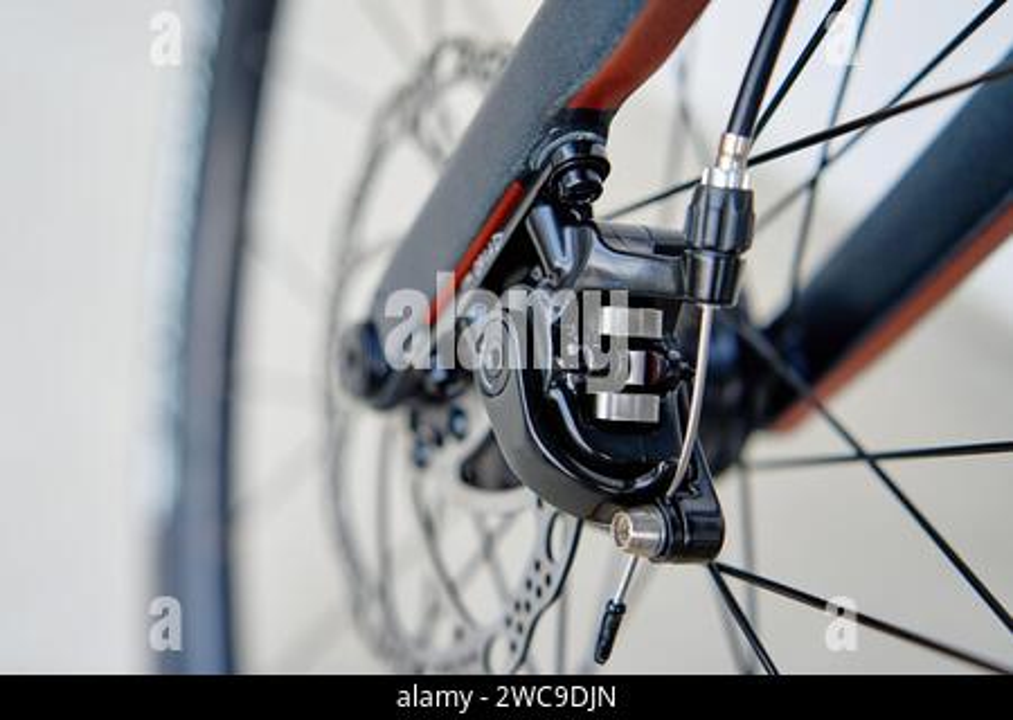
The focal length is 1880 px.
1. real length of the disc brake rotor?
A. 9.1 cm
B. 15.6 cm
B. 15.6 cm
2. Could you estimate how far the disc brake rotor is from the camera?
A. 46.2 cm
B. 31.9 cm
A. 46.2 cm
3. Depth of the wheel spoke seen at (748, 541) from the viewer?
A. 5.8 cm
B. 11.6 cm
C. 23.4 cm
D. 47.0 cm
D. 47.0 cm
